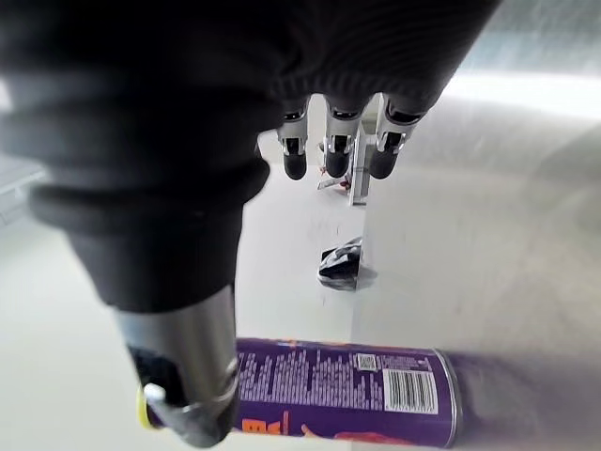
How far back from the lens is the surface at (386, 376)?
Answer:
21.4 cm.
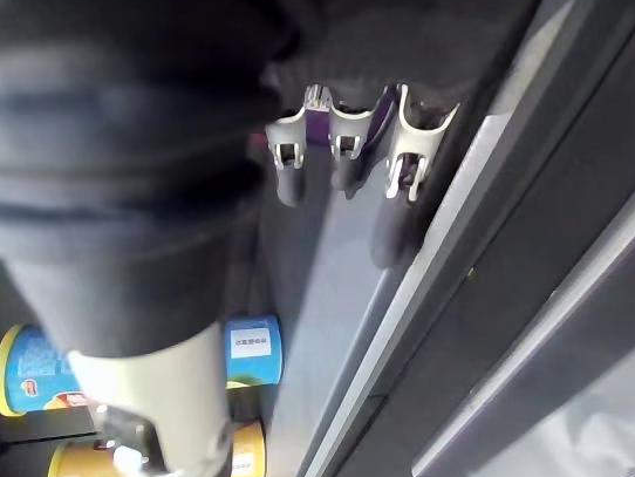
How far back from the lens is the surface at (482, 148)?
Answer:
11.1 cm.
